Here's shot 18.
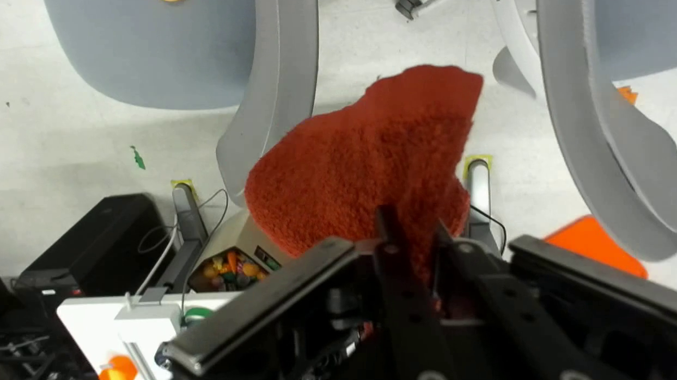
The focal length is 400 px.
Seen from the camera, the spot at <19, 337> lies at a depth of 1.74 meters.
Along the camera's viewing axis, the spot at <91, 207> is 1.56 meters out.
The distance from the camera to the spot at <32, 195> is 1.55 meters.
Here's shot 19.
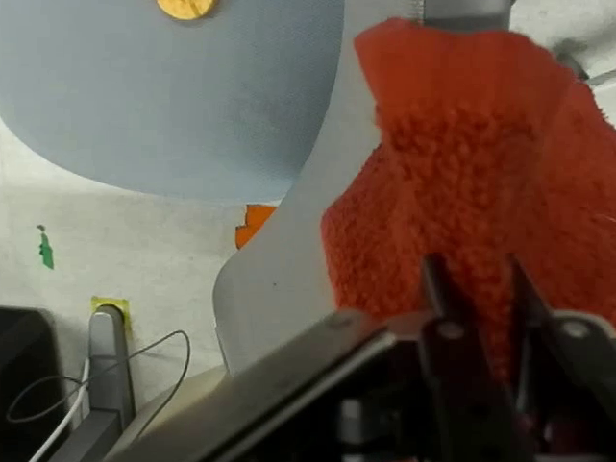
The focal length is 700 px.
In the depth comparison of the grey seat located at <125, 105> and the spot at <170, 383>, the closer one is the grey seat located at <125, 105>.
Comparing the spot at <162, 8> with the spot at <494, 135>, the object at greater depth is the spot at <162, 8>.
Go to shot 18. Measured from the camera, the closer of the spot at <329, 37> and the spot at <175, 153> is the spot at <329, 37>.
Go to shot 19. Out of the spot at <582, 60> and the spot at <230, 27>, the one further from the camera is the spot at <582, 60>.
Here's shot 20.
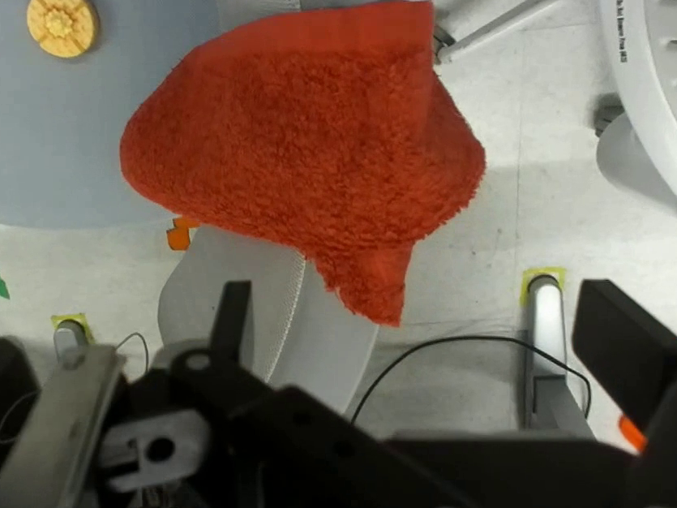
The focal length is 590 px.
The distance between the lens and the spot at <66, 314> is 1.33 meters.
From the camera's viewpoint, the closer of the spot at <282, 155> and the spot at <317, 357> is the spot at <282, 155>.
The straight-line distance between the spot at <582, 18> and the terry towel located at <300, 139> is 0.96 meters.
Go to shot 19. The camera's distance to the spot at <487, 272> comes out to 0.15 meters.
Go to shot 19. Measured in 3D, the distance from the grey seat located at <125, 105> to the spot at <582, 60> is 0.72 meters.
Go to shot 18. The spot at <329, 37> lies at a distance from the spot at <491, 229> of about 0.85 meters.
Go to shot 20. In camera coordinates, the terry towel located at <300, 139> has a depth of 0.26 meters.
